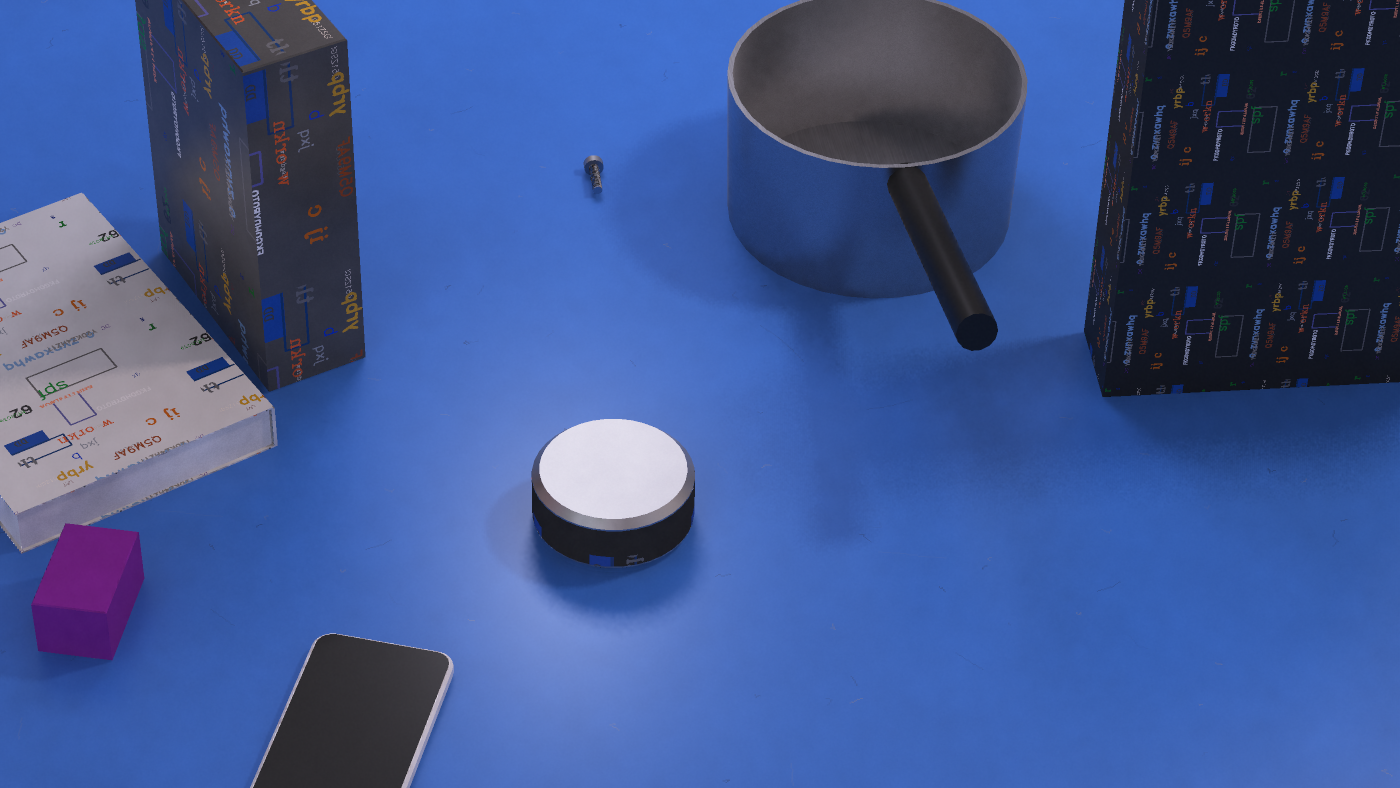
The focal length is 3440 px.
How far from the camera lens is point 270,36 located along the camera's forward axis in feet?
5.770

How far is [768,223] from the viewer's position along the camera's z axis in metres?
1.945

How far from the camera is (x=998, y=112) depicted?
2.003 metres

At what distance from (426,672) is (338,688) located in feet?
0.146

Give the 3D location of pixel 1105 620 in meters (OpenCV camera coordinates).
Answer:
(0.207, 0.116, 1.759)

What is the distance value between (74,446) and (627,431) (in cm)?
28.9

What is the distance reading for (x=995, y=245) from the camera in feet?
6.478

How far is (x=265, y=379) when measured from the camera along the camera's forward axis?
6.151 ft

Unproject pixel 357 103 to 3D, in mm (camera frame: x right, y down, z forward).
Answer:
(-207, -175, 2077)

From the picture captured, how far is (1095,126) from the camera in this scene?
2.075 metres

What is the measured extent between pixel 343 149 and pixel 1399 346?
585 millimetres

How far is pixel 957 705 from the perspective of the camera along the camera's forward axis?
67.39 inches

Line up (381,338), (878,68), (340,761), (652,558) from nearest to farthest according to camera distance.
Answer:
(340,761)
(652,558)
(381,338)
(878,68)

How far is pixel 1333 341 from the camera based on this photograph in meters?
1.877

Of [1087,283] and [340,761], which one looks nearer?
[340,761]

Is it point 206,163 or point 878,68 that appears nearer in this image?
point 206,163

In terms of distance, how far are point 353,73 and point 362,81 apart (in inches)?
0.40
